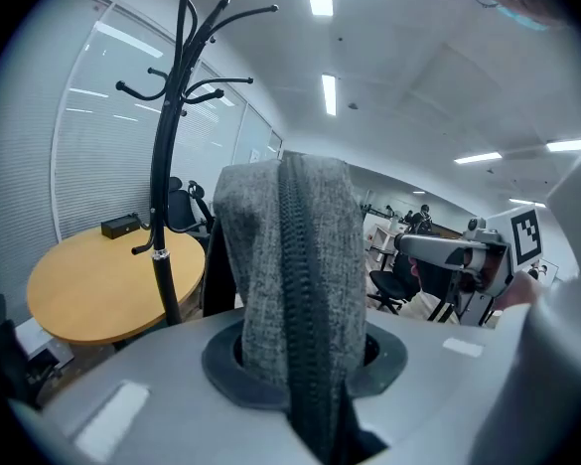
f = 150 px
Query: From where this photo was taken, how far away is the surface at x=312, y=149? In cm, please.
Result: The depth is 368.9 cm.
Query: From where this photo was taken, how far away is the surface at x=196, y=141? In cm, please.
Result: The depth is 139.6 cm.
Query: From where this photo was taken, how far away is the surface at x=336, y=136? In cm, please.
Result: The depth is 327.1 cm.
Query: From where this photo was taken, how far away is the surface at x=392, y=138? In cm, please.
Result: The depth is 270.9 cm.
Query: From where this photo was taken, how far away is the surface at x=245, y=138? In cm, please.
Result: The depth is 223.8 cm.
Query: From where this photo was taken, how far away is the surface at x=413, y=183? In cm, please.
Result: The depth is 297.7 cm.
